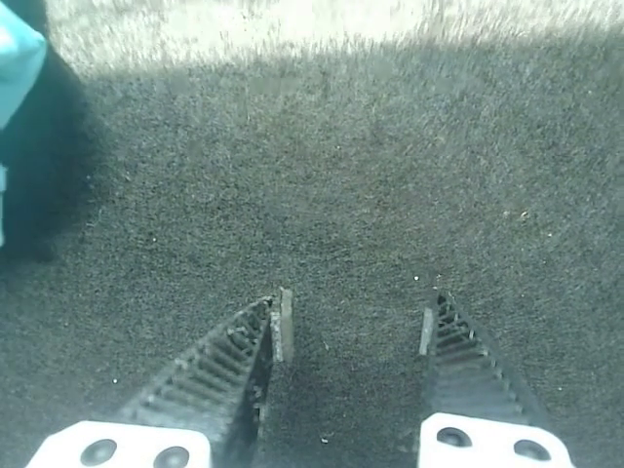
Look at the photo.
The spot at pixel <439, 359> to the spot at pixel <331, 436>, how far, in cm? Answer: Looks like 7.9 cm.
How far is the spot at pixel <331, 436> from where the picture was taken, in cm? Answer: It's 16.1 cm away.
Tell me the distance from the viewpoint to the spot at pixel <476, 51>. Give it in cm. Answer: Its depth is about 13.5 cm.
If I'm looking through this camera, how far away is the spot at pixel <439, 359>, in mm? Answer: The camera is 101 mm from the spot at pixel <439, 359>.
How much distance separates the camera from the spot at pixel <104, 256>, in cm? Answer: That's 14.8 cm.
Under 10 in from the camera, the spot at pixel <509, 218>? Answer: yes
